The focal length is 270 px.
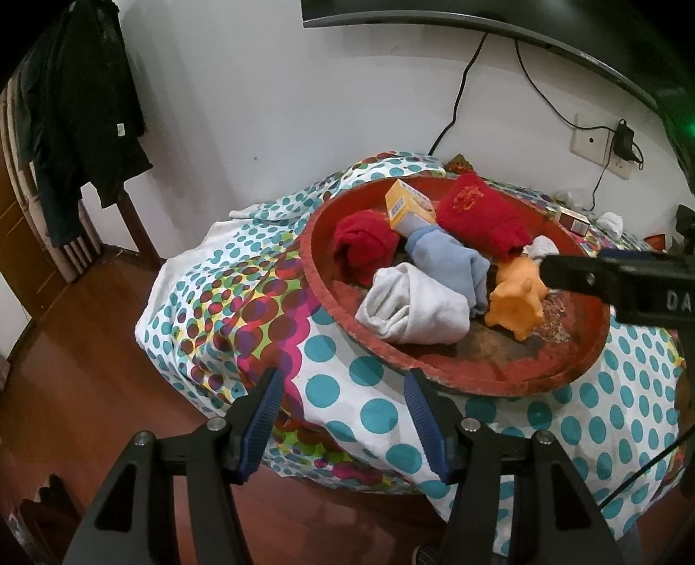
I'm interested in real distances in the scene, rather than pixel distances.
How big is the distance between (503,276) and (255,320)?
21.7cm

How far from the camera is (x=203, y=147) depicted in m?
0.63

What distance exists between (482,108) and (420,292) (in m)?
0.45

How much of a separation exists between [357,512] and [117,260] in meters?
2.15

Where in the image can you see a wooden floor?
(87, 370)

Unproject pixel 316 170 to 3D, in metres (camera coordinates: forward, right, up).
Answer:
(0.583, -0.064, 0.310)

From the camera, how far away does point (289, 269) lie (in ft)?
0.87

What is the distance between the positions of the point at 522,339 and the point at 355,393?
0.465ft

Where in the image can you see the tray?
[434, 365]

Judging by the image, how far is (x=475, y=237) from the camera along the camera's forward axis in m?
0.21

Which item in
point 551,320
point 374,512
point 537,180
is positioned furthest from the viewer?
point 374,512

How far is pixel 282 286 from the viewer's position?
0.25m

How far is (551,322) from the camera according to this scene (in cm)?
19.5

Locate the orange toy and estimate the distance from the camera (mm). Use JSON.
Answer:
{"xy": [516, 300], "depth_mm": 169}

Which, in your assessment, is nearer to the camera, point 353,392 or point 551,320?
point 353,392

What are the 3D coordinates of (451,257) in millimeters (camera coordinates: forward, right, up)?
(191, 83, 33)

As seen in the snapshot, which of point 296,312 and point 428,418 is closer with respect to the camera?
point 428,418

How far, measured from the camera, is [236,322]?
0.722 feet

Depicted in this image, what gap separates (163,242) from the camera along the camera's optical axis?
1097 millimetres

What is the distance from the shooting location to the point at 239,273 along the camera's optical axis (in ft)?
1.35
